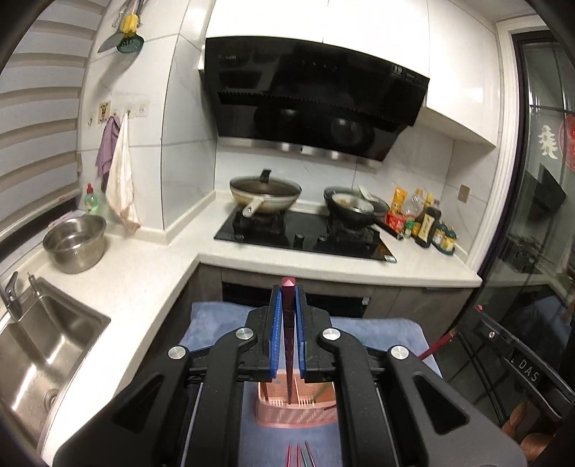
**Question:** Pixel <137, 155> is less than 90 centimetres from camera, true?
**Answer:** Yes

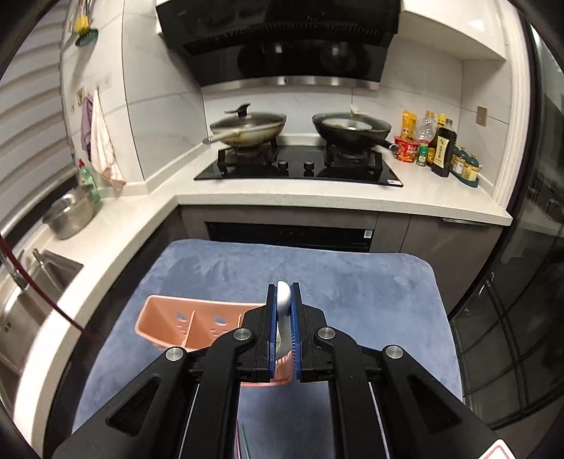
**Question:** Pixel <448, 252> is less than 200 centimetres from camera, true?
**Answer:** Yes

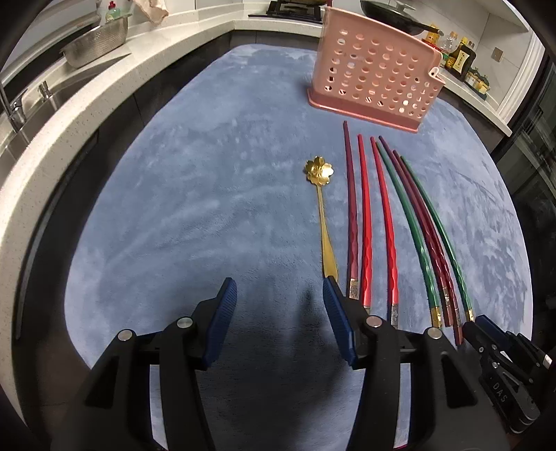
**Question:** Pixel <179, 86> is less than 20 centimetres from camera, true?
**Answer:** No

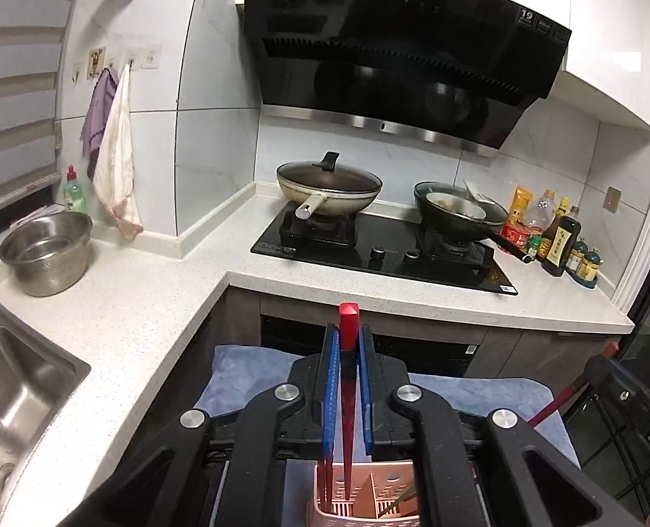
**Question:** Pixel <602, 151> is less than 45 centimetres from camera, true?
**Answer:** No

